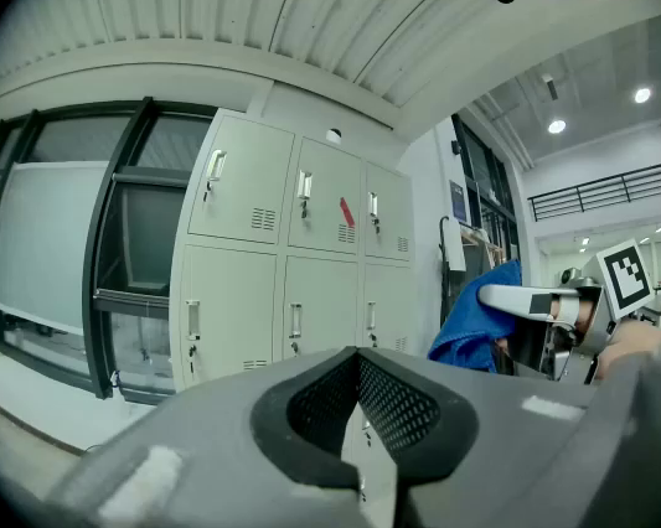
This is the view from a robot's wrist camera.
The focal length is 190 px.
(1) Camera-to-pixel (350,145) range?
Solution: 49.3 inches
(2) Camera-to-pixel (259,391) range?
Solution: 2.7 inches
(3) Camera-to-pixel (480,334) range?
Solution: 5.8 inches
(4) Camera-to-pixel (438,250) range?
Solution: 60.6 inches
